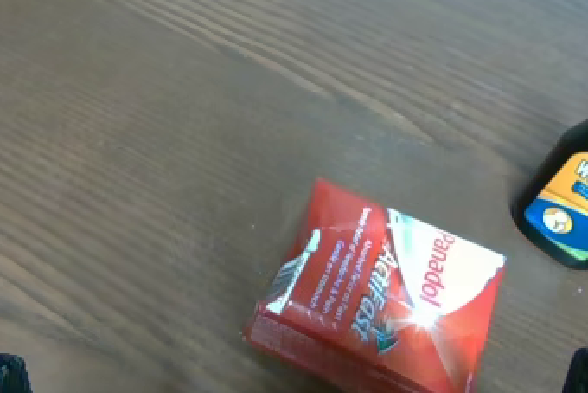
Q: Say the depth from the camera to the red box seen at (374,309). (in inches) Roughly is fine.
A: About 8 inches.
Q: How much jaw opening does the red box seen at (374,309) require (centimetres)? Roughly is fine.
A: About 8 centimetres.
